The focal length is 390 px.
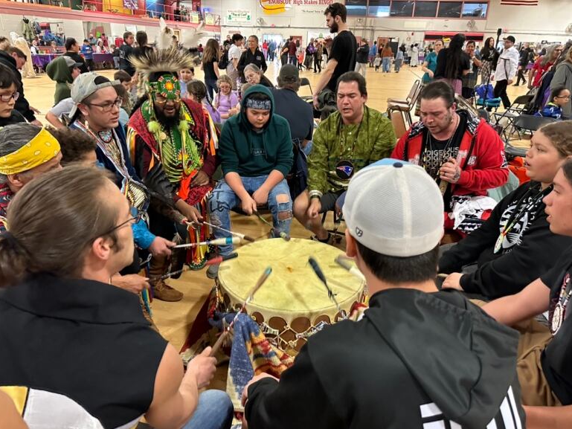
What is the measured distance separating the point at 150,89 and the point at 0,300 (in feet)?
7.25

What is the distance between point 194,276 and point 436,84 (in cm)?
225

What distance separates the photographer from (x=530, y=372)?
1336 millimetres

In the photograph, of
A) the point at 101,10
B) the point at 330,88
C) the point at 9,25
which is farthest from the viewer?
the point at 101,10

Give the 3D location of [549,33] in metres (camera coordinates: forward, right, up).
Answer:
(21.13, 14.21, 9.80)

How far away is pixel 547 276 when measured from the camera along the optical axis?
151cm

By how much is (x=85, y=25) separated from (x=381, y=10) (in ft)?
53.4

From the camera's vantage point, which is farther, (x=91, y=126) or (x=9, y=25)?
(x=9, y=25)

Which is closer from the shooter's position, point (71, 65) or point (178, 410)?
point (178, 410)

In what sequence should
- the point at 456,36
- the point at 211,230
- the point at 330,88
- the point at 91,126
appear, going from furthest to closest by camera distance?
the point at 456,36 > the point at 330,88 > the point at 211,230 > the point at 91,126

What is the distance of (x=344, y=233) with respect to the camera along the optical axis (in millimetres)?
3582

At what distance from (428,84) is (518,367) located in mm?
2042

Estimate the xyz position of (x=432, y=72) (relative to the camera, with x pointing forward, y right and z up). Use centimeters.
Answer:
(804, 301, 292)

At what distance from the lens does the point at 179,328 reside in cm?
246

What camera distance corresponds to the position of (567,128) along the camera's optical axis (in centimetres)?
189

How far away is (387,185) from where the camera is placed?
2.98 feet

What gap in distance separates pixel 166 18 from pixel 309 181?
23.1 meters

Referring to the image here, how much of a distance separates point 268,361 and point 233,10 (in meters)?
26.7

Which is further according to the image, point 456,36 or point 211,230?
point 456,36

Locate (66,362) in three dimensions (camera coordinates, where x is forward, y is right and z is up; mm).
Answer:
(820, -461, -311)

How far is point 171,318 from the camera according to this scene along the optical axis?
254cm

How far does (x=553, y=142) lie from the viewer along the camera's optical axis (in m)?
1.90

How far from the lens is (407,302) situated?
81cm
